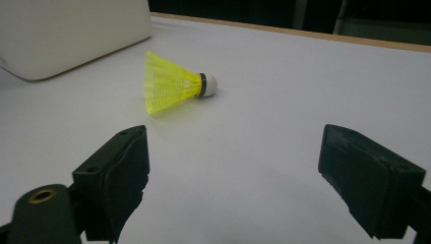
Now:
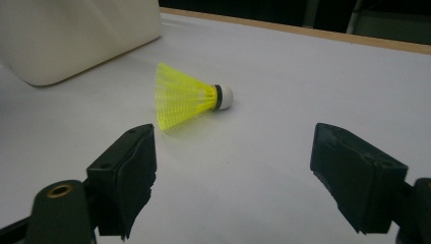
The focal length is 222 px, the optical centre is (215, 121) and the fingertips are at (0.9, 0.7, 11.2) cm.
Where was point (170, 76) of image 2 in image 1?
[157, 63]
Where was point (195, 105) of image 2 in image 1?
[181, 90]
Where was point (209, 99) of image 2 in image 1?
[194, 85]
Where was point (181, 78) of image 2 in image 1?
[168, 66]
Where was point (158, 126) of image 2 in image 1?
[146, 112]
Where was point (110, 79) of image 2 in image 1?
[101, 74]
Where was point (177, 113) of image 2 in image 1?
[164, 97]
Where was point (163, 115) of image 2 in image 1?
[150, 100]
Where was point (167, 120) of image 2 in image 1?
[154, 103]
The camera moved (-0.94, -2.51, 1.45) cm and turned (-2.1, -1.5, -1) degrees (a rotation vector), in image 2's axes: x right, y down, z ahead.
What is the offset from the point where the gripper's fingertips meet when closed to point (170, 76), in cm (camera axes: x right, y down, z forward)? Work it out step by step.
Same point in image 1: (157, 63)
Lens distortion: small
Corrected for the turn = (157, 63) rotated by (2.1, 1.5, 1) degrees = (164, 54)
Disparity in y = 54 - 76 = -22 px
Pixels from centre = 54 - 121 = -67 px
Depth = (focal length * move down - pixels from centre * move ahead) / disparity = (222 * (-2.51) - (-67) * 1.45) / (-22) = (-557.22 - (-97.15)) / (-22) = -460.07 / (-22) = 20.9 cm
Right of the camera = (x - centre x) * depth / focal length = (170 - 215) * 20.9 / 222 = -4.2 cm
Down from the camera = (y - centre y) * depth / focal length = (76 - 121) * 20.9 / 222 = -4.2 cm
Offset = (right, down, depth) - fingertips = (-4.2, -4.2, 20.9) - (0.9, 0.7, 11.2) = (-5.1, -4.9, 9.7) cm
Between the fingers? no
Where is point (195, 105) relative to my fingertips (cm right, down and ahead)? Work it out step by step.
Same point in image 1: (181, 90)
Lens distortion: small
Corrected for the turn = (181, 90) rotated by (2.1, 1.5, 1) degrees = (187, 81)
Disparity in y = 81 - 105 = -24 px
Pixels from centre = 81 - 121 = -40 px
Depth = (focal length * move down - pixels from centre * move ahead) / disparity = (222 * (-2.51) - (-40) * 1.45) / (-24) = (-557.22 - (-58)) / (-24) = -499.22 / (-24) = 20.8 cm
Right of the camera = (x - centre x) * depth / focal length = (195 - 215) * 20.8 / 222 = -1.9 cm
Down from the camera = (y - centre y) * depth / focal length = (105 - 121) * 20.8 / 222 = -1.5 cm
Offset = (right, down, depth) - fingertips = (-1.9, -1.5, 20.8) - (0.9, 0.7, 11.2) = (-2.8, -2.2, 9.6) cm
Between the fingers? no
